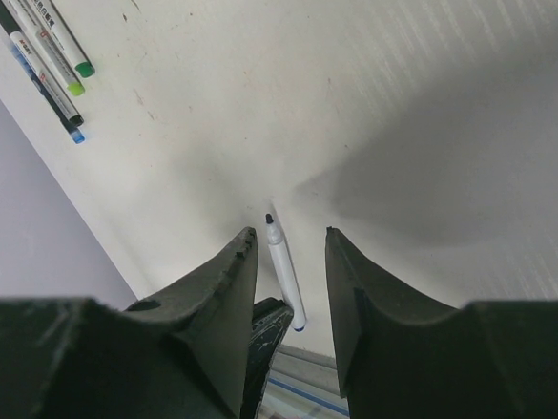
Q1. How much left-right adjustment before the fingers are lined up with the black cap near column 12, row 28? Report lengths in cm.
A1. Close to 26 centimetres left.

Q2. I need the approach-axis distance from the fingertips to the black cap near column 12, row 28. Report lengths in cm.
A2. 25 centimetres forward.

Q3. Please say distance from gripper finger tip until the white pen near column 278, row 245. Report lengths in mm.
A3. 51 millimetres.

